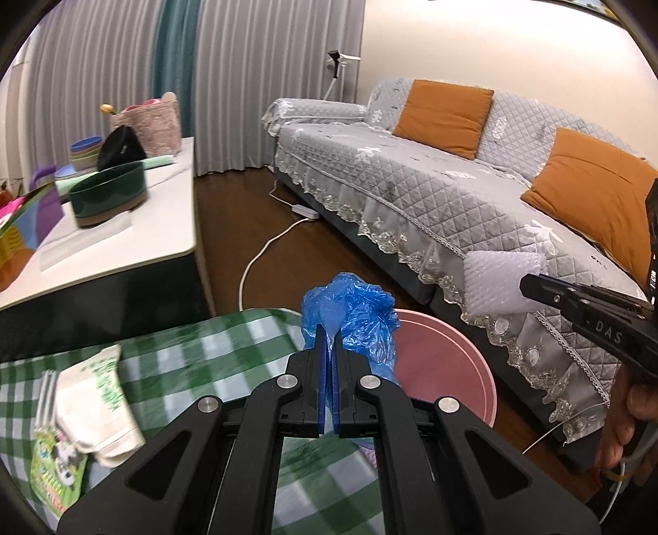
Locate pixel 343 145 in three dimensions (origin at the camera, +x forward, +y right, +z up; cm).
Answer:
(84.1, 5.0, 44.3)

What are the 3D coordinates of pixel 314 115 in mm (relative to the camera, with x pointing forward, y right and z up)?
(1414, -96, 981)

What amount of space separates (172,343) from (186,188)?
0.826 ft

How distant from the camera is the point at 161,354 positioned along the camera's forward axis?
0.726 feet

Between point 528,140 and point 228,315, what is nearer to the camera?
point 228,315

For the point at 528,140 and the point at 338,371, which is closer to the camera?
the point at 338,371

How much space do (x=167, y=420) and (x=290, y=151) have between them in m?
1.342

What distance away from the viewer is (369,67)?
1.625 m

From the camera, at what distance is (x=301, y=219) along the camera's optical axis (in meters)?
1.202

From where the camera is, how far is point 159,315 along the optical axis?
0.232m

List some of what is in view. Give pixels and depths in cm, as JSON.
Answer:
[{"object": "crumpled blue plastic bag", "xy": [350, 309], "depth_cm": 14.0}]

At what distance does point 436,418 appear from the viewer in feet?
0.203

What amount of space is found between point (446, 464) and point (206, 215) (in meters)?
1.374

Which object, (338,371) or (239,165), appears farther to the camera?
(239,165)

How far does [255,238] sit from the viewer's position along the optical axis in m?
1.034

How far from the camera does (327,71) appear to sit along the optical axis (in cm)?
168.4

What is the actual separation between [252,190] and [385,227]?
43.39 inches

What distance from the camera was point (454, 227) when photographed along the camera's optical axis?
529 millimetres
